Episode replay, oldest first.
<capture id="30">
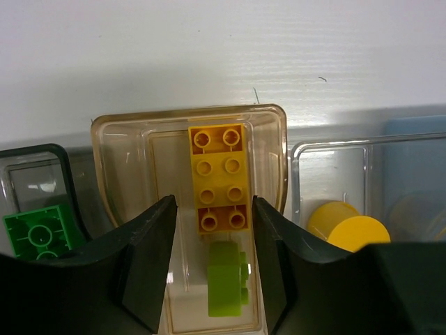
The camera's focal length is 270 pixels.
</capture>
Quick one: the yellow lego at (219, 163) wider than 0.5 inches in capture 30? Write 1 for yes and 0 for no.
1

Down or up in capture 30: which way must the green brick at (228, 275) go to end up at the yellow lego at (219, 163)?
Up

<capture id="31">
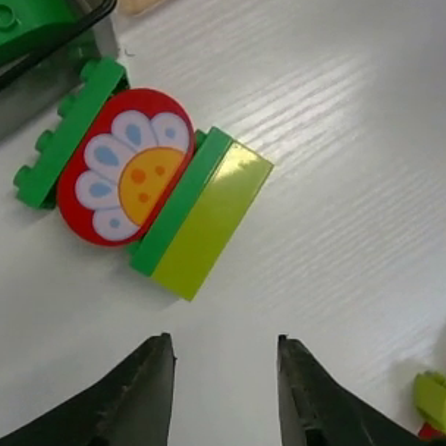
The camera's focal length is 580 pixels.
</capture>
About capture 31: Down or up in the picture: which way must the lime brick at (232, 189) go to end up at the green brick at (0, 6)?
Up

